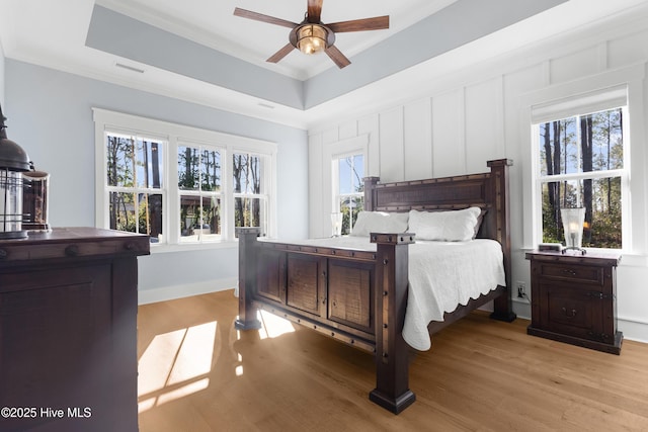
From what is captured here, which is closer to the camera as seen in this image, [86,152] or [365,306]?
[365,306]

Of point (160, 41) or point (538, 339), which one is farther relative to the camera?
point (160, 41)

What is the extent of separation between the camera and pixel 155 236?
429 cm

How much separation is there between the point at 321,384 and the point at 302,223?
13.2ft

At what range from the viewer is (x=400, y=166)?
4508mm

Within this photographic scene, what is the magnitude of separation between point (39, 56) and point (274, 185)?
3.27 meters

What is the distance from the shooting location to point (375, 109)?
4836 millimetres

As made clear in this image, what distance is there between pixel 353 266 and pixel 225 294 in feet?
9.71

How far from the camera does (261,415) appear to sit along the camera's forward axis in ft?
5.72

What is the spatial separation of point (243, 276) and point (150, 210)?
2.05 metres

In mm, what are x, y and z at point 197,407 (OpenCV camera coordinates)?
(-727, 1104, 1819)

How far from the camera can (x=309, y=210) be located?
6.04m

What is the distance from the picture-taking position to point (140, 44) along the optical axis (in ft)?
11.3

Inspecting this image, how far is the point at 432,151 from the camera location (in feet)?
13.6

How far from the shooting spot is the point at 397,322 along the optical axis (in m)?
1.81

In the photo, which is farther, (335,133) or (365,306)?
(335,133)

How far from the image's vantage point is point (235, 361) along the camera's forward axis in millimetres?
2383

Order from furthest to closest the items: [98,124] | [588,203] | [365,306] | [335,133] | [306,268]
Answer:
[335,133], [98,124], [588,203], [306,268], [365,306]

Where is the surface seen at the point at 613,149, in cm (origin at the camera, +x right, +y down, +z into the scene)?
(276, -64, 301)

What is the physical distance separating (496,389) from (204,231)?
405 centimetres

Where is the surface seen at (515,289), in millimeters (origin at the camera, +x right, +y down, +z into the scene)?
(2088, 804, 3432)

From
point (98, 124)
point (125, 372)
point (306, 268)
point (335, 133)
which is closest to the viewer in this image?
point (125, 372)

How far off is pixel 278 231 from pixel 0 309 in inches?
183
